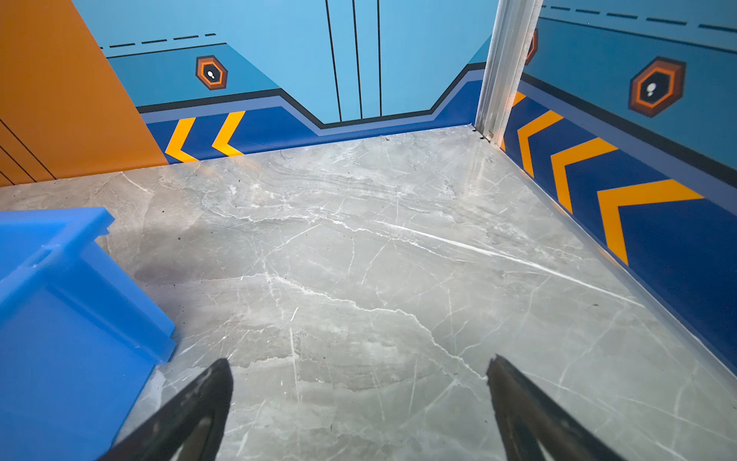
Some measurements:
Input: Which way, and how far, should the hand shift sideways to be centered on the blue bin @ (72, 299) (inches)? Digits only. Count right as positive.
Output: -5.9
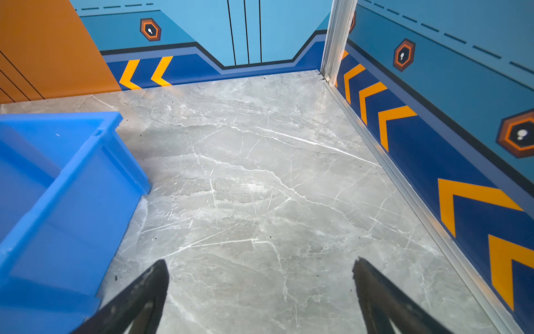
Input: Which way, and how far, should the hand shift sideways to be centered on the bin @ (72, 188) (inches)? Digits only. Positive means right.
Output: -6.7
